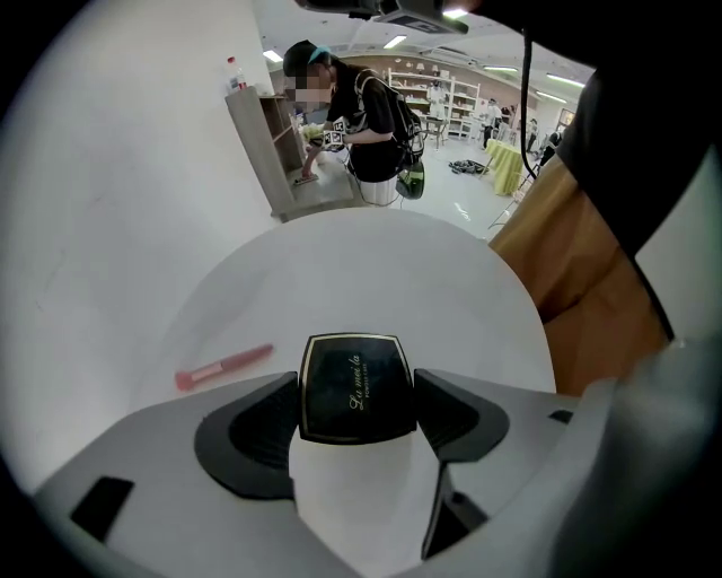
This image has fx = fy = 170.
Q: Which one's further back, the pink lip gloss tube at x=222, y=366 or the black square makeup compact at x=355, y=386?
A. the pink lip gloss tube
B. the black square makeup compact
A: A
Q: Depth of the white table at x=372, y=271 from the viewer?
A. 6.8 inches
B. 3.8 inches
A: A
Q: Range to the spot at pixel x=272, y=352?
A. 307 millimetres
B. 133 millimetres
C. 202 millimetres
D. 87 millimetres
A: B
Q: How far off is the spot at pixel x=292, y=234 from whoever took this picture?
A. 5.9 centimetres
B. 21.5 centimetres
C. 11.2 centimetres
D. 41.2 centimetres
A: B
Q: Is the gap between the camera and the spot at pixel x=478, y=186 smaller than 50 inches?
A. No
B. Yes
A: A
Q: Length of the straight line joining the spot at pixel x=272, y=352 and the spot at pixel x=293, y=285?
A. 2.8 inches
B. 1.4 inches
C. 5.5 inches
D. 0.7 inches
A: A
